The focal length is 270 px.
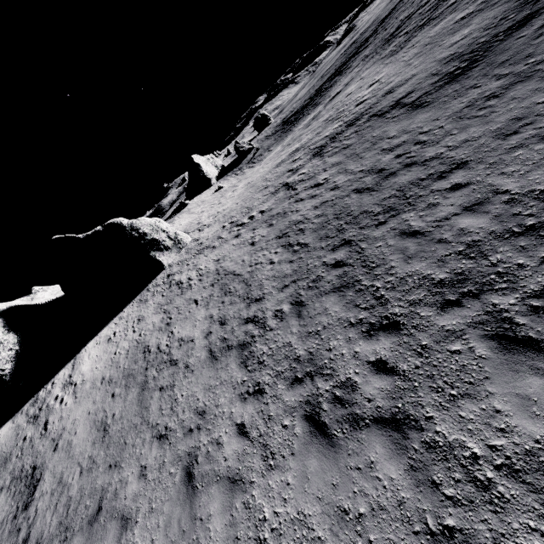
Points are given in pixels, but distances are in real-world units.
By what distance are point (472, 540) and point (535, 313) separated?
143 inches

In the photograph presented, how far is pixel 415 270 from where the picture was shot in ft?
23.1

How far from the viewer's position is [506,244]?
232 inches

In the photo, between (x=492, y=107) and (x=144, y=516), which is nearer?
(x=144, y=516)

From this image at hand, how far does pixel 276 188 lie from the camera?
20438 mm

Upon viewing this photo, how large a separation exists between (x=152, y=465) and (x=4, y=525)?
8.78 meters

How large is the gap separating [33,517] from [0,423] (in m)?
12.1

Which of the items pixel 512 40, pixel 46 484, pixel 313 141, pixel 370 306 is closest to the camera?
pixel 370 306

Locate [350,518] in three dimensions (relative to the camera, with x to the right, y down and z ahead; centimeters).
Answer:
(133, 415, 459)

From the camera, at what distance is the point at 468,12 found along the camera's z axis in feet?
53.4

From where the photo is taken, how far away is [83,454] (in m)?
11.5

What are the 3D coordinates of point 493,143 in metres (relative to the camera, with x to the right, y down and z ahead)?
(6.57, -3.82, 8.07)

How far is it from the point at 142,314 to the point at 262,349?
13236 mm

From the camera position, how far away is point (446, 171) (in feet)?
28.6

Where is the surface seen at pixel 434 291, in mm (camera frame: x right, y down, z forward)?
(3773, 443, 6305)

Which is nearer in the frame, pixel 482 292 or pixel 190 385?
pixel 482 292

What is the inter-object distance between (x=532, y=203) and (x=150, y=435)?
13055mm

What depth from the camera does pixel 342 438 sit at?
18.1 feet

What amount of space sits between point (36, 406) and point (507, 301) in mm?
24484

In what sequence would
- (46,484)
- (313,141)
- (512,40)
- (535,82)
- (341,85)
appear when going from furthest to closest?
(341,85) > (313,141) > (46,484) > (512,40) > (535,82)

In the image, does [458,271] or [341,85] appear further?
[341,85]

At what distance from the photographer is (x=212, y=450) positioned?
7.50m

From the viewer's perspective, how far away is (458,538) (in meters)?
3.67
